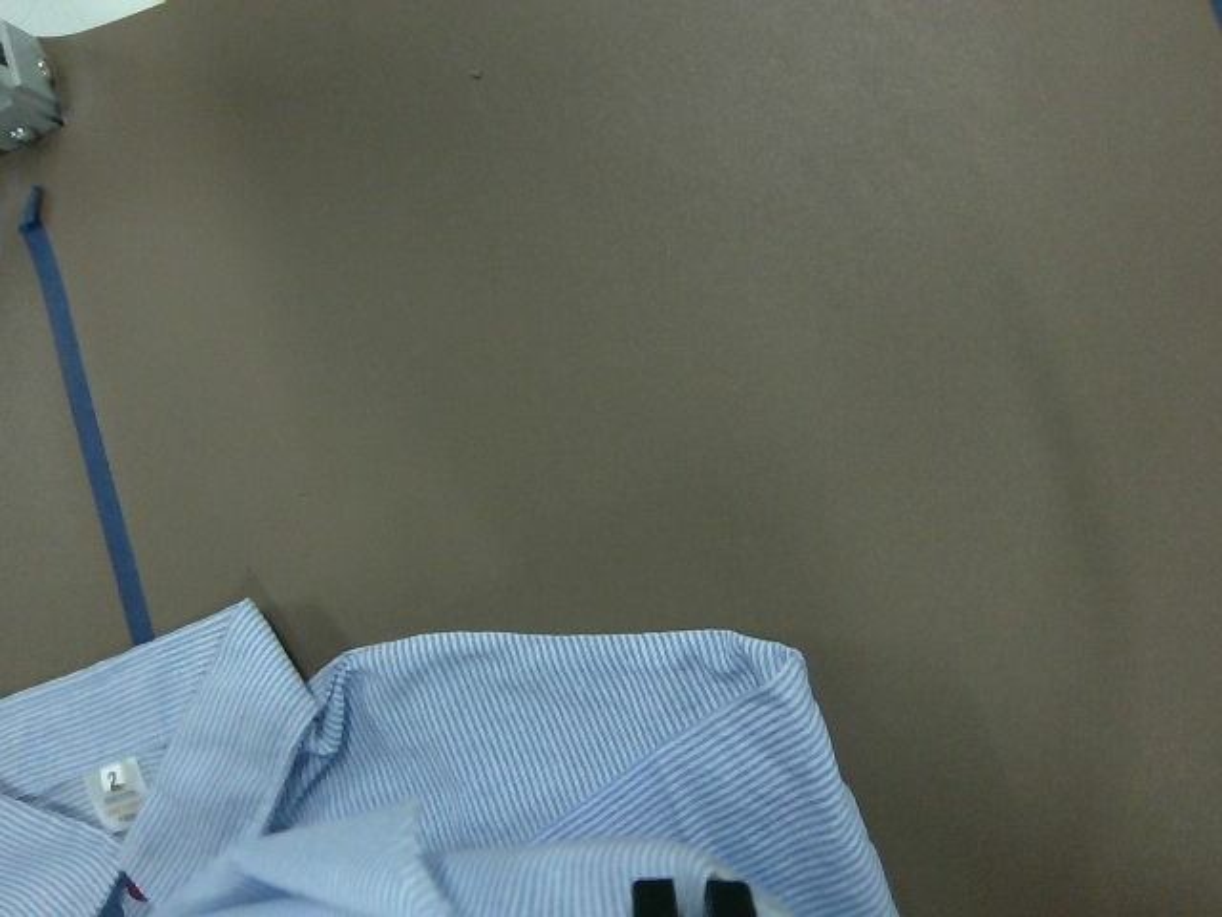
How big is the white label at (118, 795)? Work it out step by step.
Real span: about 2.4 cm
Endpoints: (108, 764), (129, 825)
Span in the image = sqrt((129 - 108)^2 + (825 - 764)^2) = 65 px
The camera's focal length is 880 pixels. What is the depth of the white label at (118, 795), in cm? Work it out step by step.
Depth = focal length * real span / span in the image = 880 * 2.4 / 65 = 32.5 cm
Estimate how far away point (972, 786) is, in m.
0.257
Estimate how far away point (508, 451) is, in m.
0.292
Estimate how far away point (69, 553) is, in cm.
33.2
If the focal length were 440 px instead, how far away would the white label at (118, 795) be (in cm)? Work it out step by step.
Depth = focal length * real span / span in the image = 440 * 2.4 / 65 = 16.2 cm
